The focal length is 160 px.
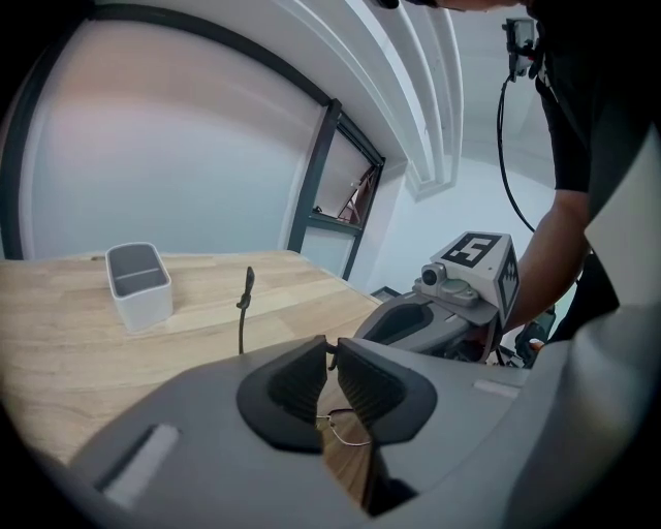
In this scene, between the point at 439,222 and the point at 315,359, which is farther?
the point at 439,222

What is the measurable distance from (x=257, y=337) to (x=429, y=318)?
238mm

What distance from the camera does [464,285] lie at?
121 mm

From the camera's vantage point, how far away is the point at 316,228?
130.8cm

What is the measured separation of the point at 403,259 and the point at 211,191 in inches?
98.71

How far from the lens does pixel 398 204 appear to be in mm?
1594

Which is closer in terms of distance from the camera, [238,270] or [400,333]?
[400,333]

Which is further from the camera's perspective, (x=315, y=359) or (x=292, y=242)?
(x=292, y=242)

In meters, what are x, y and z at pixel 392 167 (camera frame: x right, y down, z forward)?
(0.716, -1.060, 1.532)

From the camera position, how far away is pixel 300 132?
85.2cm

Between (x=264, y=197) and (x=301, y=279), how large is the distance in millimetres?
691

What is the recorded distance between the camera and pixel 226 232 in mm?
802

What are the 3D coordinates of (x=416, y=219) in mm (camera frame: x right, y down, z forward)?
(1370, -663, 2219)

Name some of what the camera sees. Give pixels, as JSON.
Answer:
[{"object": "glasses", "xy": [350, 426]}]

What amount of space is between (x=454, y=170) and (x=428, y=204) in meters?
0.647

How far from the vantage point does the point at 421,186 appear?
2.137 metres

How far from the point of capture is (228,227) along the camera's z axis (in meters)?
0.798

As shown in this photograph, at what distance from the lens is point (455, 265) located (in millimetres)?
130
